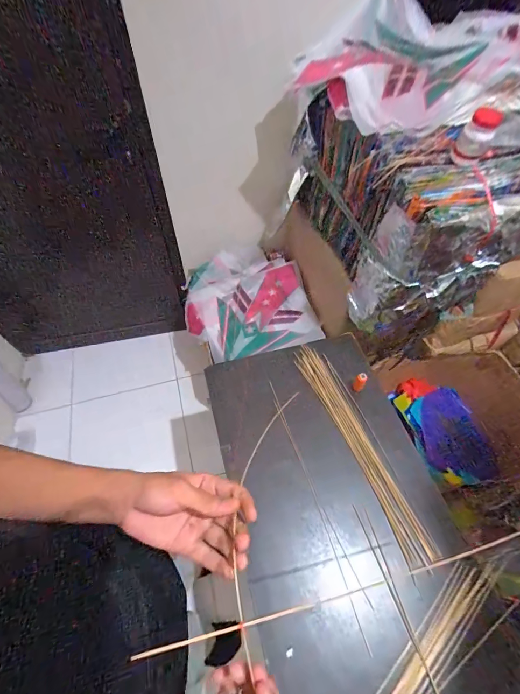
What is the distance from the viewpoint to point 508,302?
3.529 ft

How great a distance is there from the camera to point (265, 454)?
0.654 metres

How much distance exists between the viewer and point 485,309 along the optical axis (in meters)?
1.120

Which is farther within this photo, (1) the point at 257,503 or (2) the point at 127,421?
(2) the point at 127,421

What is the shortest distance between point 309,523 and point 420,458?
0.886 meters

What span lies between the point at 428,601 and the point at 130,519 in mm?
504

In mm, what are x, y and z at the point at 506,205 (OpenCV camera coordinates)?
(505, -290, 671)

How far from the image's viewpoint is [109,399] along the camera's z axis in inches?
60.53

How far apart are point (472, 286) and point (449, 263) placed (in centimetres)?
15.6

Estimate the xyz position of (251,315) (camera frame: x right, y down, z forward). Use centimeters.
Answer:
(-3.6, -11.8, 122.4)

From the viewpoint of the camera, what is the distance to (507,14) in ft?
2.850

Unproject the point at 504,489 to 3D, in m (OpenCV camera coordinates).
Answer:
(0.839, 0.489, 1.116)

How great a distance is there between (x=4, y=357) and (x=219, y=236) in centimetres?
121.4

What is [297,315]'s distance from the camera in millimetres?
1198

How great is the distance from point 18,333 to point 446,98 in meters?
1.923

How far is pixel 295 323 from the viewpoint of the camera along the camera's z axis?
1.184m

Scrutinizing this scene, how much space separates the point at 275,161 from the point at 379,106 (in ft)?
1.417

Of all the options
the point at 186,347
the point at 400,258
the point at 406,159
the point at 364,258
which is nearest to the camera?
the point at 406,159

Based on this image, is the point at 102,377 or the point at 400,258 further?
the point at 102,377

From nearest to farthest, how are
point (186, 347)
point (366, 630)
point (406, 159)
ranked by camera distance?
1. point (366, 630)
2. point (406, 159)
3. point (186, 347)

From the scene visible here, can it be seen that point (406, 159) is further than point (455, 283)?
No

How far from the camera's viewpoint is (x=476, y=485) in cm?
116.7

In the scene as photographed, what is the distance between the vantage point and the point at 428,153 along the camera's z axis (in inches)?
26.53
